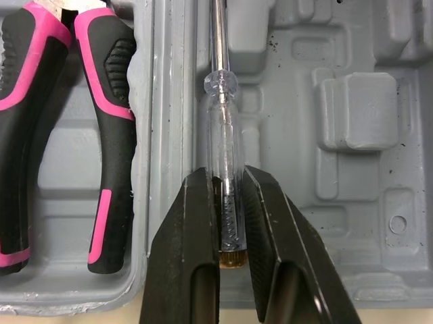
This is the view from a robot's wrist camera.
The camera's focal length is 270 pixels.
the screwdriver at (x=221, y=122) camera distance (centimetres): 10.1
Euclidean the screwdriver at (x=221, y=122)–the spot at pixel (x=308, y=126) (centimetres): 3.9
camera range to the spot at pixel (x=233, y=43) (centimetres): 10.6
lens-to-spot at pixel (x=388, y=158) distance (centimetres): 11.2
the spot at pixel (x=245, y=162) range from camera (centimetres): 10.5
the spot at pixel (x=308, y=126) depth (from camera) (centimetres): 11.3
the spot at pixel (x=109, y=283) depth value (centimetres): 9.8
